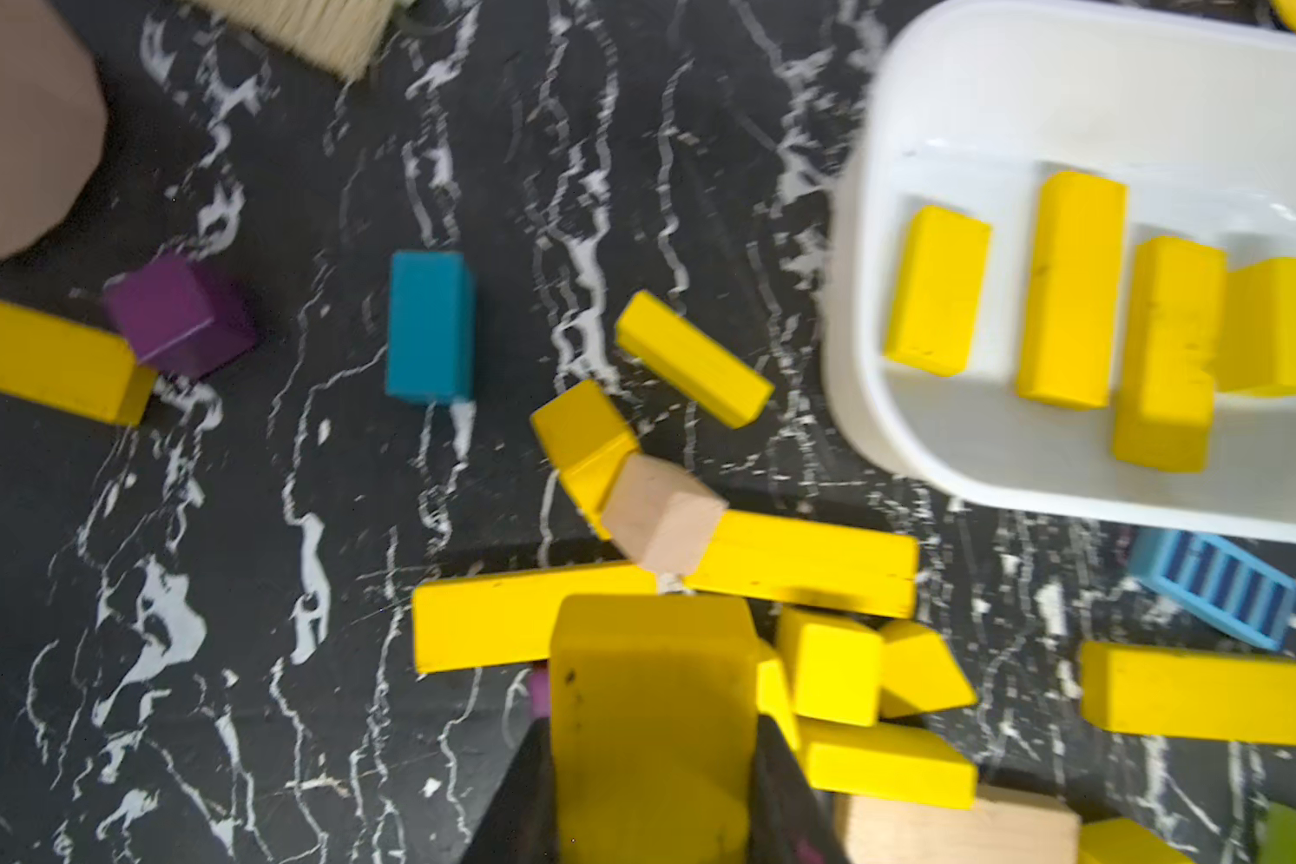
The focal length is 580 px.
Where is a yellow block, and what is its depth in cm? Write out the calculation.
Position in the image: (650, 814)
Edge pixels: (554, 764), (752, 764)
Apparent size = 752 − 554 = 198 px
Real size ≈ 2.7 cm
Distance = focal length × real size ÷ apparent size = 580 × 2.7 ÷ 198 = 7.9 cm
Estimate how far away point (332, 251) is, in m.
0.24
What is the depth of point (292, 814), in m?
0.22
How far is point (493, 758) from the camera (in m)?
0.22
